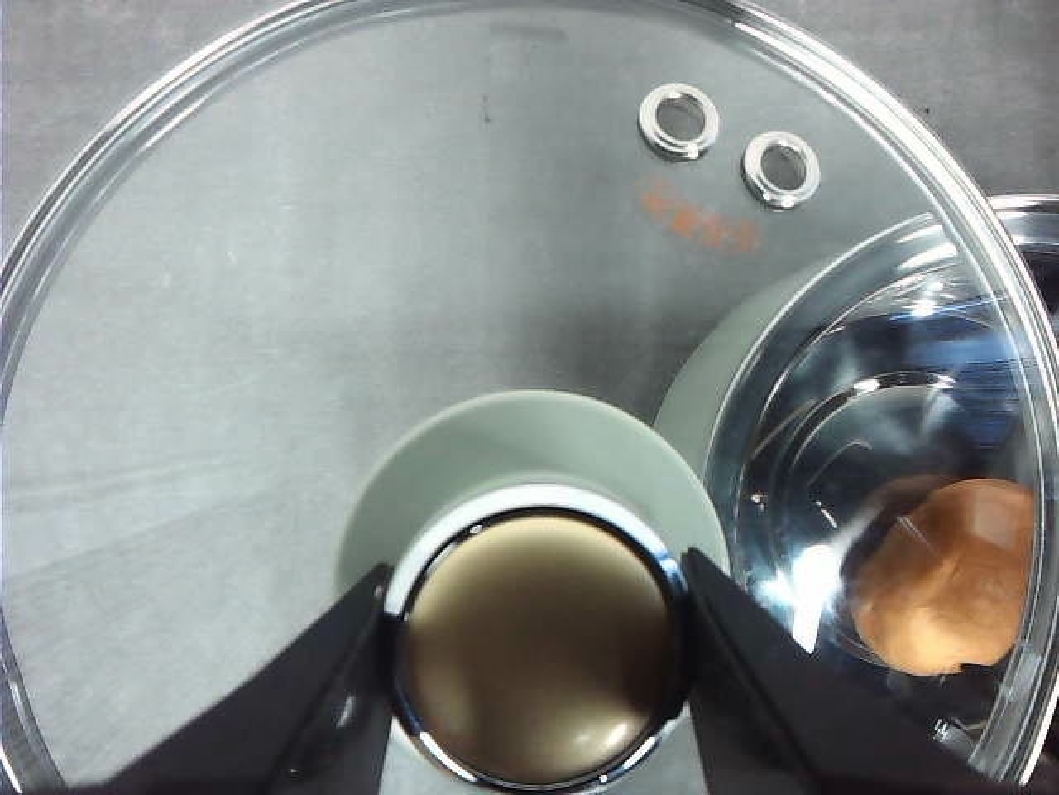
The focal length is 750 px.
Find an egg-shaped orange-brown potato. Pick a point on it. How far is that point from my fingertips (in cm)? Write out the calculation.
Where the fingertips would meet: pixel (548, 579), depth ≈ 12.3 cm
Egg-shaped orange-brown potato: pixel (939, 595), depth ≈ 28.6 cm
Ahead = object depth − fingertip depth = 28.6 − 12.3 = 16.3 cm
Right of the fingertips ≈ 14.9 cm
Down from the fingertips ≈ 4.5 cm
Distance = √(ahead² + right² + down²) = √(16.3² + 14.9² + 4.5²) = 22.5 cm
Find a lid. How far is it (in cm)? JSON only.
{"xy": [376, 214], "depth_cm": 40.9}
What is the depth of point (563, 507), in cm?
10.1
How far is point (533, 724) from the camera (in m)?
0.100
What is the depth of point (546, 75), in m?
0.413
